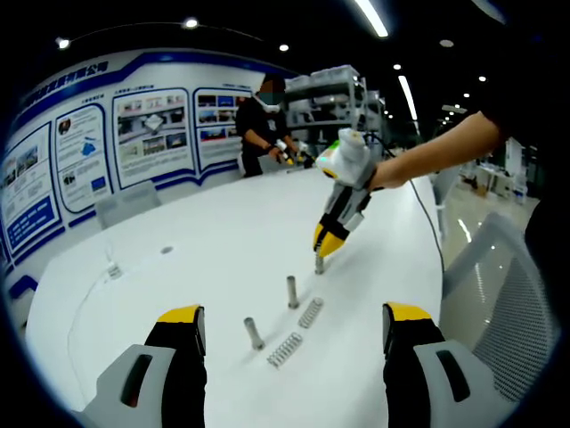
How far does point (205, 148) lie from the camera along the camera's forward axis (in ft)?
6.81

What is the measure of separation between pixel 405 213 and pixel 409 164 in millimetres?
383

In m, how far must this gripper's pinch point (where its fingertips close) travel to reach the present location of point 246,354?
0.15

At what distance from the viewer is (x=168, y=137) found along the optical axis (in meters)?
1.66

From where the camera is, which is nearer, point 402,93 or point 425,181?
point 425,181

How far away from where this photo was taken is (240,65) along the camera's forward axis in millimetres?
2049

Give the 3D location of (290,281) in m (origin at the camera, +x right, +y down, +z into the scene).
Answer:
(0.000, 0.084, 0.243)

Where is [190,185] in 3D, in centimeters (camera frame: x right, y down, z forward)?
(-122.0, -39.3, 204.3)

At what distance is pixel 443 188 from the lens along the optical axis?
2.650 ft

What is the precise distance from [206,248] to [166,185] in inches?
73.54

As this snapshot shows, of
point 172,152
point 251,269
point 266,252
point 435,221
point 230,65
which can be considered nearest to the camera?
point 251,269

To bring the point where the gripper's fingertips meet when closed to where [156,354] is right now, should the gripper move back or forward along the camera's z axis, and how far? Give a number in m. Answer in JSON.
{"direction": "back", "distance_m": 0.068}

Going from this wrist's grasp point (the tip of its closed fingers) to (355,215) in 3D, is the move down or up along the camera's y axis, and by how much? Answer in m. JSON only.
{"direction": "up", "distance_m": 0.063}

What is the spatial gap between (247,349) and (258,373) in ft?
0.13

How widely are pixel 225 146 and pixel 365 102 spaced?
7.032 feet

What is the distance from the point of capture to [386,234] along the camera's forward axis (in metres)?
0.44

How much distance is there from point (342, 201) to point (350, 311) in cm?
18.1

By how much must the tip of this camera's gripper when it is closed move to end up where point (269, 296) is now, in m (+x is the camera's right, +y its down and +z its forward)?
(-0.038, 0.070, 0.174)

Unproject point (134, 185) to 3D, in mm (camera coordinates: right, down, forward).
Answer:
(-1664, -353, 1474)

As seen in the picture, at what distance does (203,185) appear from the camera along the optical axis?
2.19 metres

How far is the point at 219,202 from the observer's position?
802 millimetres

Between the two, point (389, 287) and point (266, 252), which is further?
point (266, 252)

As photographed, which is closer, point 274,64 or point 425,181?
point 425,181

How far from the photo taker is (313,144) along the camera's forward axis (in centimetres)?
251.3

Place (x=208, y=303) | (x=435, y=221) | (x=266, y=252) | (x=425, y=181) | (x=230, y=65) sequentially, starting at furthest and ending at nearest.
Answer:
(x=230, y=65) > (x=425, y=181) > (x=435, y=221) > (x=266, y=252) > (x=208, y=303)

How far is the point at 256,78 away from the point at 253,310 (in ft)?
10.40

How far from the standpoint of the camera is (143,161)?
1505mm
